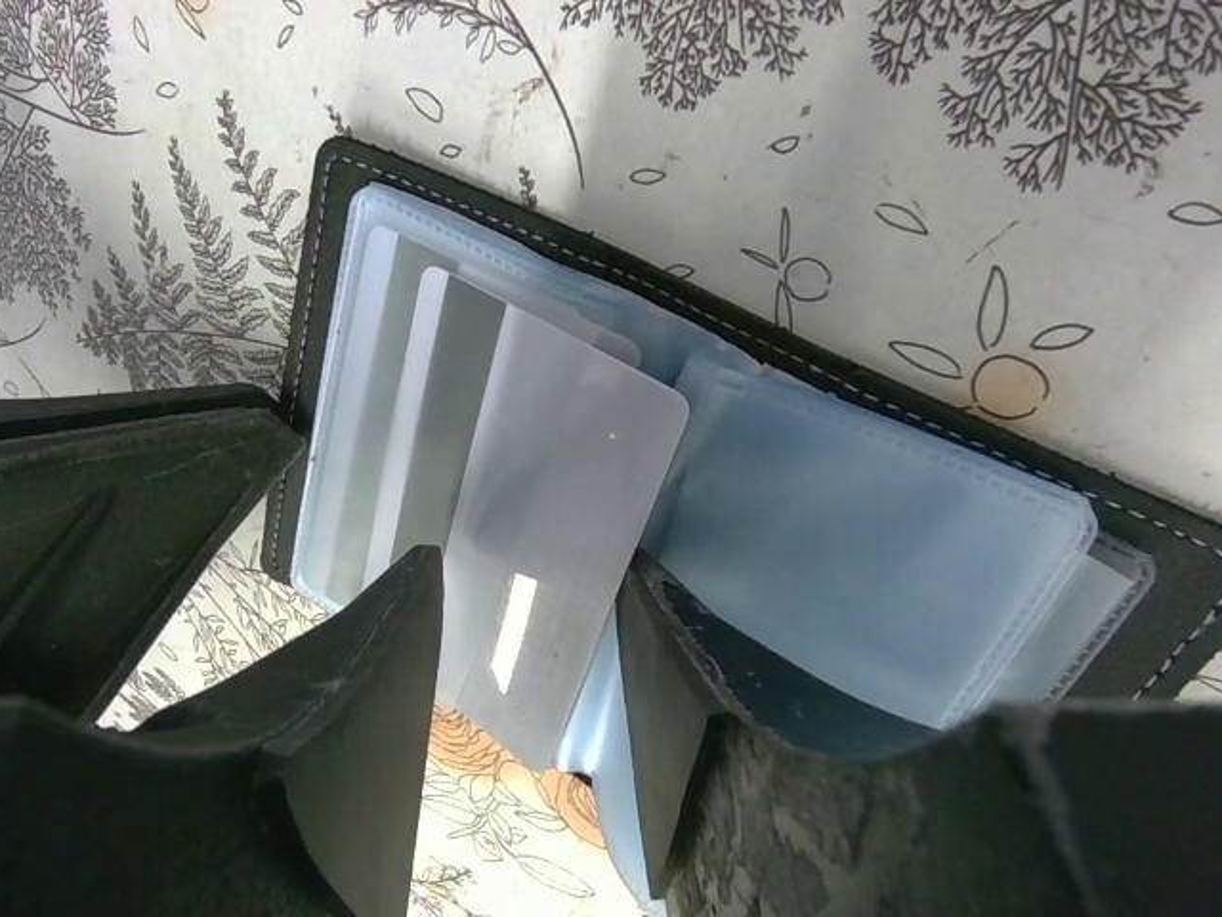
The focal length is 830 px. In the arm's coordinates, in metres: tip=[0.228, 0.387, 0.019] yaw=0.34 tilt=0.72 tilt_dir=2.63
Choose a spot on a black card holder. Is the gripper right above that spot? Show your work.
Black card holder: pixel (1213, 587)
Going straight down, the gripper lands at: (532, 566)
Offset right in the picture ~ 0.097 m
Offset up in the picture ~ 0.017 m (measured parallel to the ground, though from here the point appears below the landing spot)
Picture right, in the arm's axes = (cos(yaw), sin(yaw)) = (cos(0.34), sin(0.34)) = (0.943, 0.333)
Picture up, in the arm's axes = (-sin(yaw), cos(yaw)) = (-0.333, 0.943)
Move = offset right * picture right + offset up * picture up = 0.097 * (0.943, 0.333) + 0.017 * (-0.333, 0.943) = (0.086, 0.048) m
Target = tip + move = (0.228, 0.387) + (0.086, 0.048) = (0.314, 0.435) m
Distance to move = sqrt(0.086**2 + 0.048**2) = 0.098 m
Lined up (within 0.02 m)? 0.098 >= 0.02, so no
